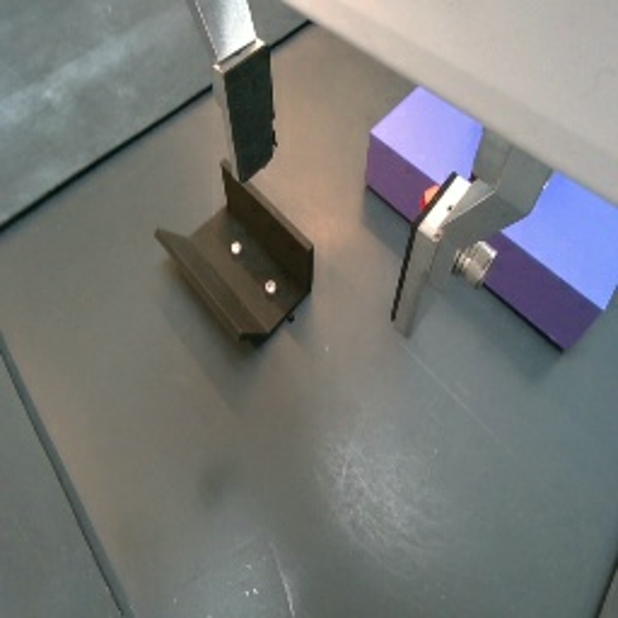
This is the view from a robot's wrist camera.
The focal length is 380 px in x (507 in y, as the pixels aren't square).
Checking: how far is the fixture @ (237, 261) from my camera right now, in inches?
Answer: 14.2 in
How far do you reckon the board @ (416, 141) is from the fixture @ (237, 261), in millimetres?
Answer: 194 mm
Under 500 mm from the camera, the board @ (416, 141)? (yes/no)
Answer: Yes
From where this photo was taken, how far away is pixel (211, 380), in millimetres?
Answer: 317 mm
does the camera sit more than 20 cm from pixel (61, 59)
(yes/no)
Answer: Yes
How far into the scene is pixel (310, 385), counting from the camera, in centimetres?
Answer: 31.5 cm
